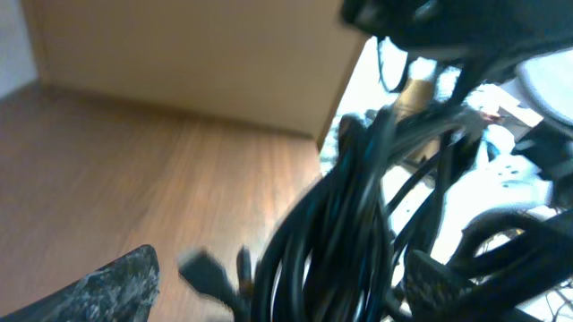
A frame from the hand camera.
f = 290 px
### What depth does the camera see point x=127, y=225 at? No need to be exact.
About 0.49 meters.

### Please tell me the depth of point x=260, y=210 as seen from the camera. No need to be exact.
About 0.60 meters.

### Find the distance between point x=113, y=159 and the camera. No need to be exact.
About 0.61 meters.

